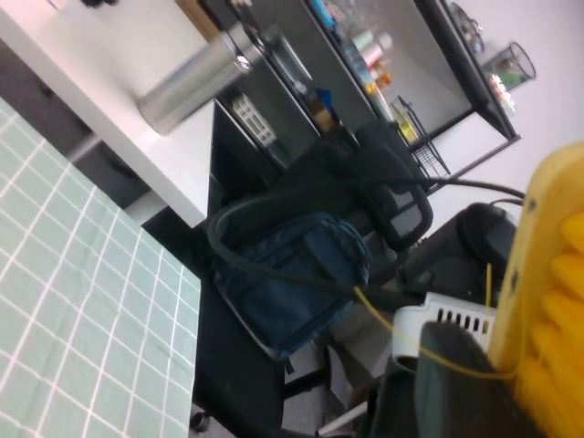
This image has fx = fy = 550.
* **the spot at pixel (500, 30) distance from viewpoint:** 1.51 meters
* **the spot at pixel (453, 25) distance from viewpoint:** 1.41 meters
* **the spot at pixel (392, 209) distance from viewpoint:** 1.23 meters
* **the spot at pixel (43, 295) distance from viewpoint:** 0.53 meters
* **the spot at pixel (284, 163) distance from viewpoint:** 1.51 meters
* **the spot at pixel (243, 109) distance from viewpoint:** 1.47 meters
* **measured depth of the spot at pixel (317, 165):** 1.24 meters
